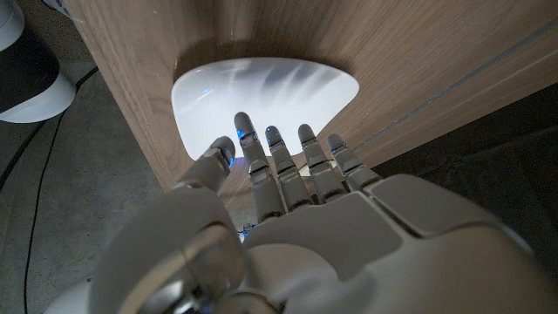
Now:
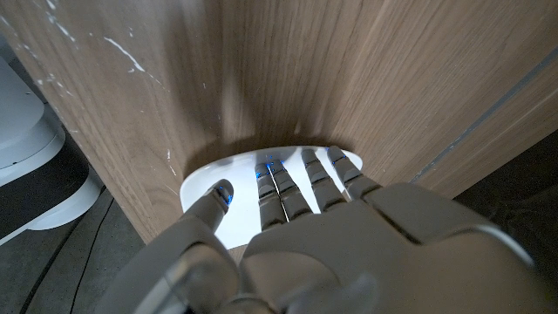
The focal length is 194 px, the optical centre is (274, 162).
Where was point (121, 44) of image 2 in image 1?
out of view
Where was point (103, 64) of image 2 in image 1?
out of view
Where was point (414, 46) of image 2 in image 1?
out of view
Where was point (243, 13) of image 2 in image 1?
out of view
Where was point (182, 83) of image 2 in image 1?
out of view
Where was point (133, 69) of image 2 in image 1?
out of view
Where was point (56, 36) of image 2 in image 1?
out of view
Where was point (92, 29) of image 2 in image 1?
out of view
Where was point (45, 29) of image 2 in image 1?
out of view
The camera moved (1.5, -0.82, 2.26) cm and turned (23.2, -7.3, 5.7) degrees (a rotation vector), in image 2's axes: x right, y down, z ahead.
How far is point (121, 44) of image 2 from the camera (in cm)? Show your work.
In image 1: out of view, so can't triangulate
Depth ≈ 10.6 cm
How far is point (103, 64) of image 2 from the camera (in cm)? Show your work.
In image 1: out of view, so can't triangulate
Depth ≈ 11.0 cm
